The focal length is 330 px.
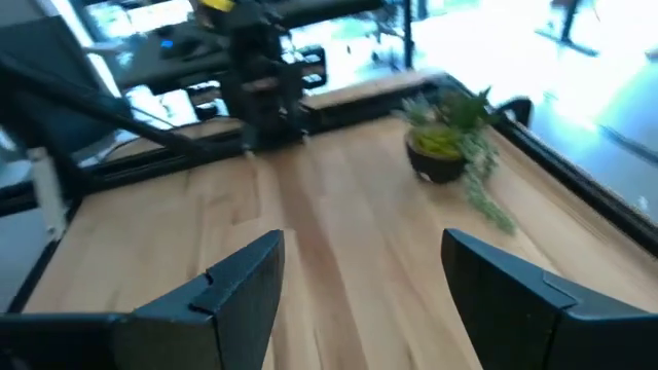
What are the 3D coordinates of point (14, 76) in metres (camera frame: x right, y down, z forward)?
(-0.453, -0.155, 0.468)

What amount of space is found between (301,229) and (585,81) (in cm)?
272.4

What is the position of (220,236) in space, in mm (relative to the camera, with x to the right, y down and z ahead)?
(-163, 72, 473)

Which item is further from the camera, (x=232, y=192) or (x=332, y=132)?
(x=332, y=132)

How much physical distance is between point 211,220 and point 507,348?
1.592ft

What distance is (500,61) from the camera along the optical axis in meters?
2.69

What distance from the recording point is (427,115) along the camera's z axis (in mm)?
467

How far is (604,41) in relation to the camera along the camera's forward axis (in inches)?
104.74

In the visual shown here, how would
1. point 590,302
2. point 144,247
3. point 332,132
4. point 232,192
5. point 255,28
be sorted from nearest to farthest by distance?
point 590,302 < point 255,28 < point 144,247 < point 232,192 < point 332,132

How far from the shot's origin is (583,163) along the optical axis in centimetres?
171.2

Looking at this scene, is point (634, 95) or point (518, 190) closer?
point (518, 190)

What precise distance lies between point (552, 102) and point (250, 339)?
2.64 m

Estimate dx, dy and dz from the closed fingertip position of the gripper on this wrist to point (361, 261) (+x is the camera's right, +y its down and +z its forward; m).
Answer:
(0.020, 0.072, 0.294)

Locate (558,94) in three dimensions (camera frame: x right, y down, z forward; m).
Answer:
(1.531, -0.634, 2.282)

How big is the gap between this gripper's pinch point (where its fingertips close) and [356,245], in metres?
0.32

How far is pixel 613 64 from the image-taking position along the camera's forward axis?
8.041ft

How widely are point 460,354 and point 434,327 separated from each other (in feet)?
0.11

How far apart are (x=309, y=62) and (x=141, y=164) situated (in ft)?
1.39

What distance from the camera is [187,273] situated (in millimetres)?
431

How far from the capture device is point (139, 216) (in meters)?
0.54

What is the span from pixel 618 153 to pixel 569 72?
103.4 cm

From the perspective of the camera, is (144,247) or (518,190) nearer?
(518,190)

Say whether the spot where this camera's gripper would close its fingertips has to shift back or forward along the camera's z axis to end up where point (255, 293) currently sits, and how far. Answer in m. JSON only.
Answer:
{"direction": "back", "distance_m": 0.031}

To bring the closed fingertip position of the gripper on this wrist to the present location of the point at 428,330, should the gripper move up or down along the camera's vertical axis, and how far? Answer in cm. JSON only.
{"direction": "down", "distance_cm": 12.4}

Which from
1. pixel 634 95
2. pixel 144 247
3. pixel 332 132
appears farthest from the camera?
pixel 634 95

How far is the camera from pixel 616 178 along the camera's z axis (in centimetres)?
159.4

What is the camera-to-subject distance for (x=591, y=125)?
1.97 metres
